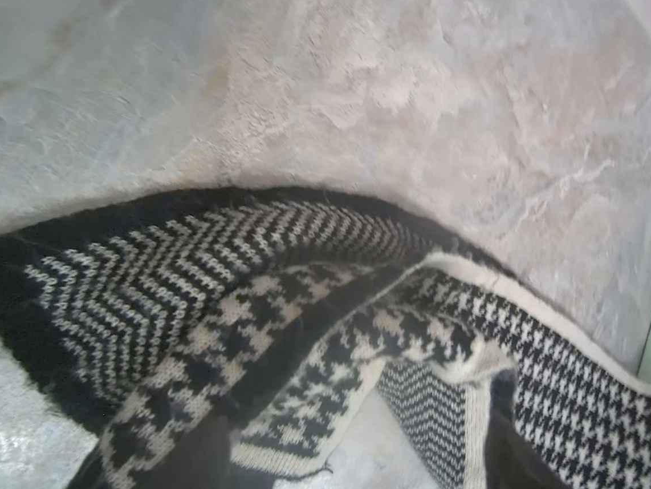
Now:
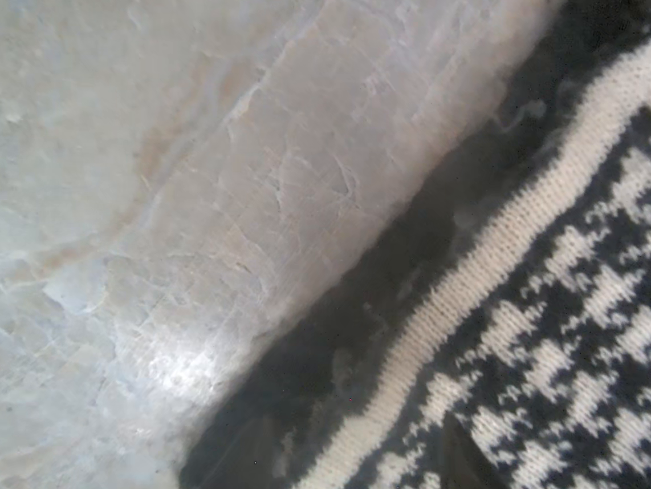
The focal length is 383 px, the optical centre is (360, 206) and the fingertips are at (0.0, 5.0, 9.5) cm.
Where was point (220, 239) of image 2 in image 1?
[108, 83]
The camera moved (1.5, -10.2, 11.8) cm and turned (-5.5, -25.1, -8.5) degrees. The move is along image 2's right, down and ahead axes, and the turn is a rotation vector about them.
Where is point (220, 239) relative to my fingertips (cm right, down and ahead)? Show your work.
Same point in image 1: (108, 83)
Lens distortion: small
Without the rotation = (108, 83) rotated by (5.5, 25.1, 8.5) degrees = (319, 42)
Shift in y = 42 - 239 = -197 px
Pixels from centre = 42 - 206 = -164 px
Depth = (focal length × move down - pixels from centre × move ahead) / shift = (383 × (-10.2) - (-164) × 11.8) / (-197) = (-3906.6 - (-1935.2)) / (-197) = -1971.4 / (-197) = 10.0 cm
Right of the camera = (x - centre x) × depth / focal length = (220 - 360) × 10.0 / 383 = -3.7 cm
Down from the camera = (y - centre y) × depth / focal length = (239 - 206) × 10.0 / 383 = 0.9 cm
Offset = (right, down, depth) - fingertips = (-3.7, 0.9, 10.0) - (0.0, 5.0, 9.5) = (-3.7, -4.1, 0.5) cm
Would the fingertips close on that exact spot? no
